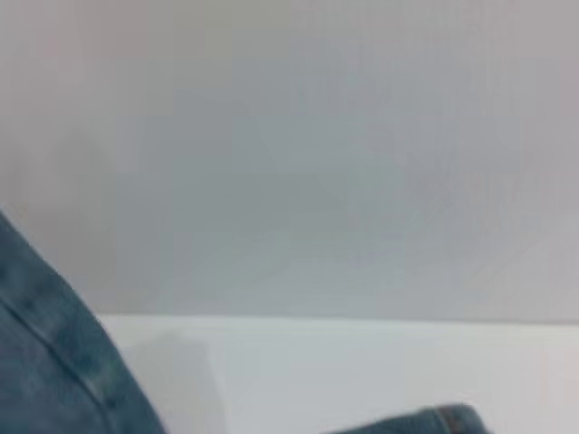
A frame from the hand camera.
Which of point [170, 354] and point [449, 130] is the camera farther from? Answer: point [170, 354]
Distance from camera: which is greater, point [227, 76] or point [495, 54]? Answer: point [227, 76]
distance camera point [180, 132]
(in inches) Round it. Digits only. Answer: 12
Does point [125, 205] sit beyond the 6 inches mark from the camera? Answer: Yes
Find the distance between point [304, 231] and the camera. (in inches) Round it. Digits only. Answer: 13
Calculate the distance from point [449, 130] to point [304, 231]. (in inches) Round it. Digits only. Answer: 4
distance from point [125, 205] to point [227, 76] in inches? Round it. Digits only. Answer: 5
